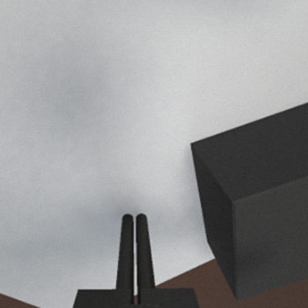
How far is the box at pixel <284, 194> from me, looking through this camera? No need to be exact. 3 inches or so.
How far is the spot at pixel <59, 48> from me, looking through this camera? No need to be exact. 3 inches or so.
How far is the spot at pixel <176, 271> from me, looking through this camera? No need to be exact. 7 inches or so.
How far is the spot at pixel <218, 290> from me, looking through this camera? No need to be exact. 86 inches or so.
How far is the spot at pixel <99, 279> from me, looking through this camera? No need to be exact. 6 inches or so.
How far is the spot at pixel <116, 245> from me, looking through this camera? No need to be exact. 6 inches or so.
